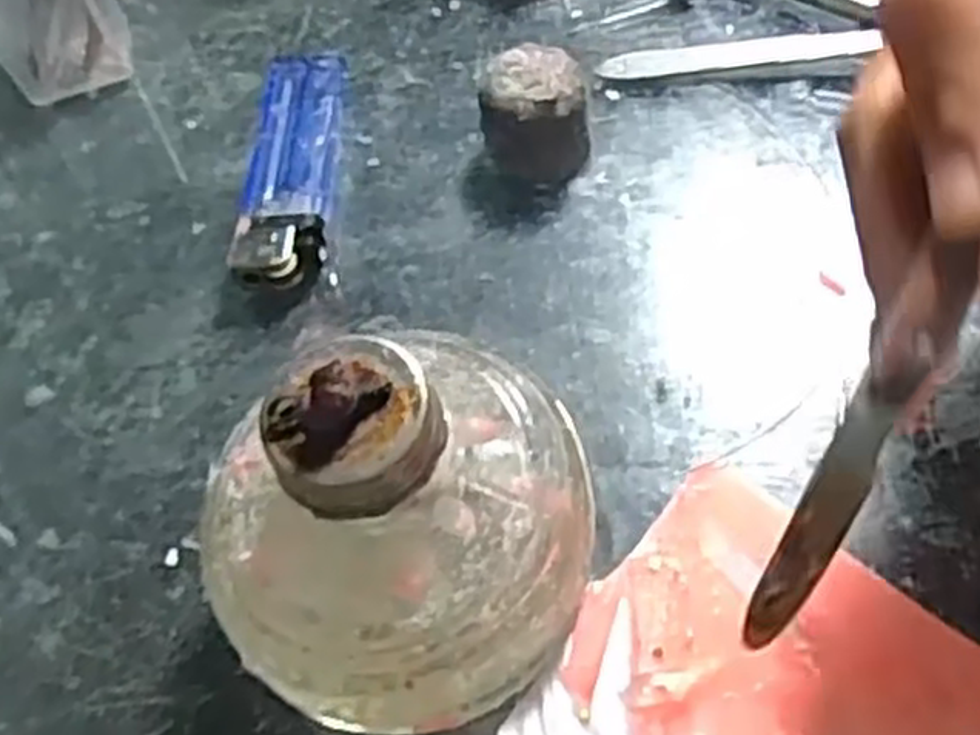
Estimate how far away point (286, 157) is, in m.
0.309
